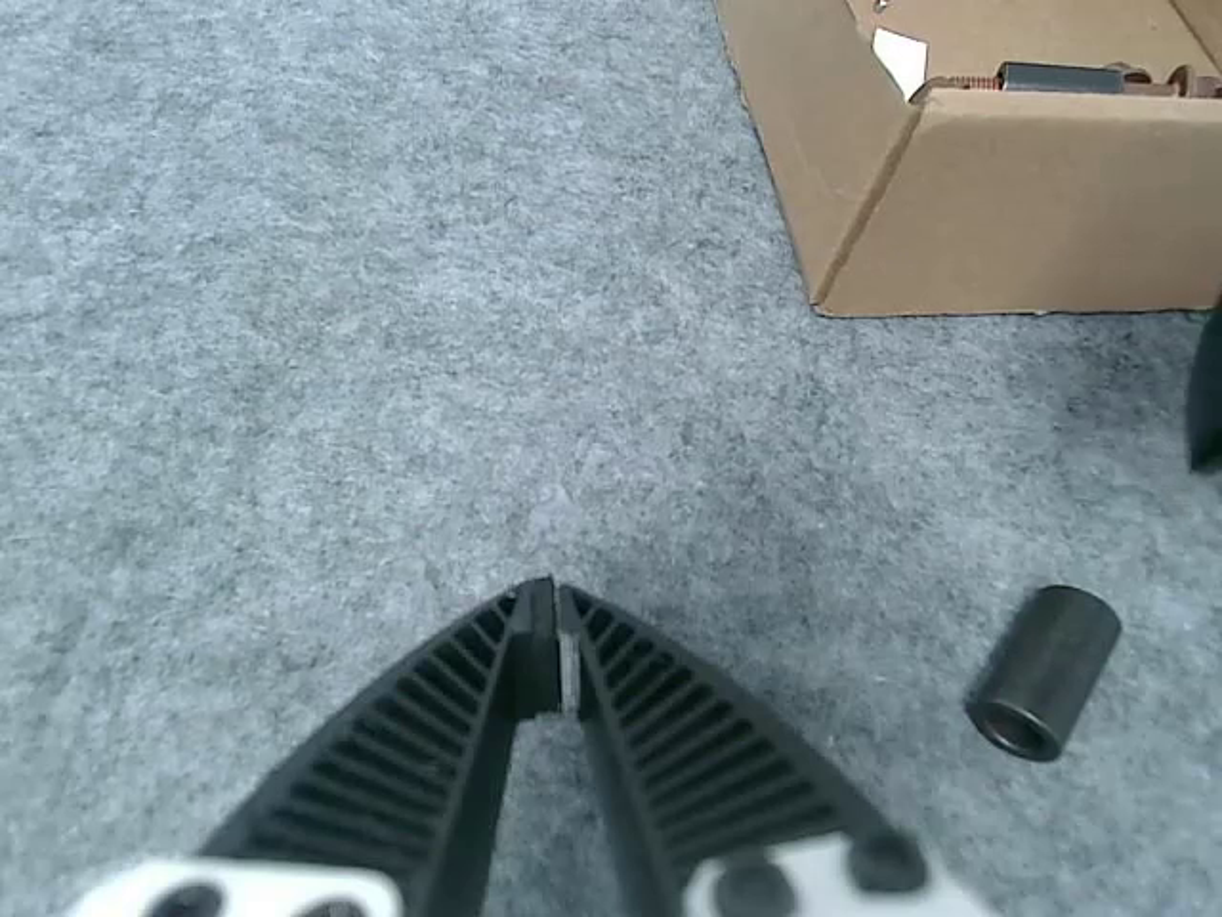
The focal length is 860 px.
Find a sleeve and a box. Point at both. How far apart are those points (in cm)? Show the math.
Sleeve: pixel (1041, 673), depth ~ 15.7 cm
Box: pixel (993, 182), depth ~ 17.3 cm
Offset in the image plane ~ 9.3 cm
Depth offset = 17.3 - 15.7 = 1.6 cm
Total distance = sqrt(offset in the image plane**2 + depth offset**2) = sqrt(9.3**2 + 1.6**2) = 9.4 cm
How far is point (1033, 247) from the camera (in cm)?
18.9
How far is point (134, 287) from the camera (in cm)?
17.9
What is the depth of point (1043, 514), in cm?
18.4
